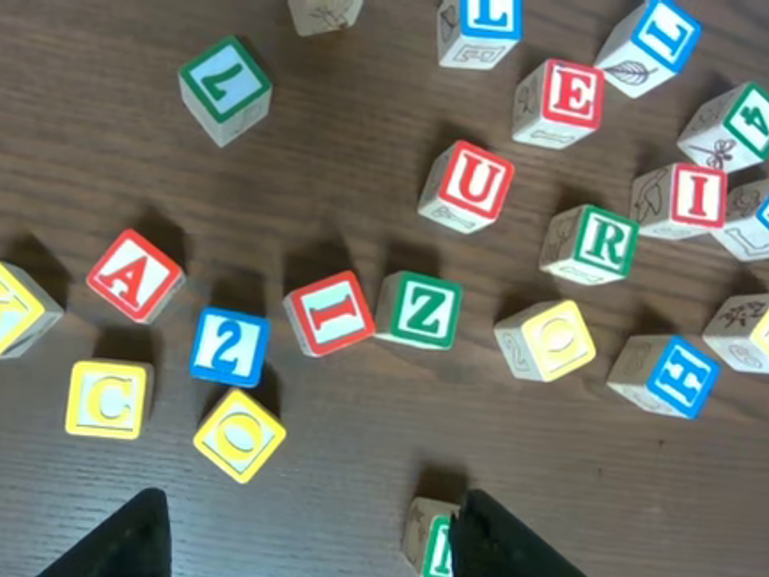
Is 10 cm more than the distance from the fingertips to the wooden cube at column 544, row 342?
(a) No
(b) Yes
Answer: (a) No
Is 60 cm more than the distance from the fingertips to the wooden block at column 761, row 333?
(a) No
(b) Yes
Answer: (b) Yes
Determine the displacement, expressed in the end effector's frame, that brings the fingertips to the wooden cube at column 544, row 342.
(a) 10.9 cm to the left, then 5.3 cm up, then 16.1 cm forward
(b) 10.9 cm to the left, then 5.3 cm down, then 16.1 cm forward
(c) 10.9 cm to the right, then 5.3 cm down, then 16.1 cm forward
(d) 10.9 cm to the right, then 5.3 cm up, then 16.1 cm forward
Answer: (c) 10.9 cm to the right, then 5.3 cm down, then 16.1 cm forward
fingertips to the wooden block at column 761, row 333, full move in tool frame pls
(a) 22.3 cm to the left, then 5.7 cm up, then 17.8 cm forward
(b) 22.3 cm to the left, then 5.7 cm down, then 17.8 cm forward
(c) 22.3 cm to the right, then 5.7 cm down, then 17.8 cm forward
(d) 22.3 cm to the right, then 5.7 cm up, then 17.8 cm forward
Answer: (c) 22.3 cm to the right, then 5.7 cm down, then 17.8 cm forward
